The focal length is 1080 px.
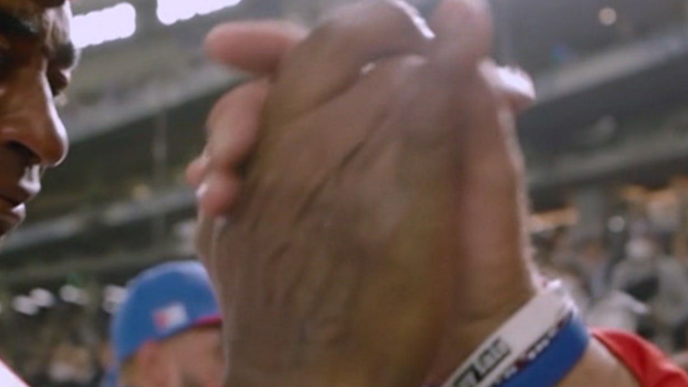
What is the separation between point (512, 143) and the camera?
0.81 m

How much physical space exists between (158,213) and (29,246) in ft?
12.9

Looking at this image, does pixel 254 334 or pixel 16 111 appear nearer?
pixel 254 334

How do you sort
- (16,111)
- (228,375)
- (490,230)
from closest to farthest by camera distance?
(228,375), (490,230), (16,111)

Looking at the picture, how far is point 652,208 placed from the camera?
11.8m

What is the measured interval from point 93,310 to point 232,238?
17331 mm

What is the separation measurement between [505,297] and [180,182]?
18456 mm

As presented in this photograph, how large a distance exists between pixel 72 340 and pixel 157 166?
5.99m

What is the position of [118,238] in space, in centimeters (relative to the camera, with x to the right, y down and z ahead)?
(-425, 84, 2060)

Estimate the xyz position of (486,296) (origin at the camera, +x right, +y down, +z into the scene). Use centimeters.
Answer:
(11, 8, 82)

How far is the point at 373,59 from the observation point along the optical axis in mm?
674

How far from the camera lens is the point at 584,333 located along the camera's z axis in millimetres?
863

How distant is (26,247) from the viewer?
2122 cm

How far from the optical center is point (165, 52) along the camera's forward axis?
20971 mm

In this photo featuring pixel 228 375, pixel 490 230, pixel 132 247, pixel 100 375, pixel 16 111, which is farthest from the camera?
pixel 132 247

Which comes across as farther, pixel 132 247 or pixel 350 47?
pixel 132 247

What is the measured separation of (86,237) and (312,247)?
20832 millimetres

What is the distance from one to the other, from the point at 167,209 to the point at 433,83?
59.2ft

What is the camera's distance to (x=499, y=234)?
811 mm

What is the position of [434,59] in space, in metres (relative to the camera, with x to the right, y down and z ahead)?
(0.06, -0.09, 0.69)

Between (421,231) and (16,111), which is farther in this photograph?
(16,111)

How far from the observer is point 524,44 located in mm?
16352

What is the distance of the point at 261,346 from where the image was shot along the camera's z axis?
64 cm
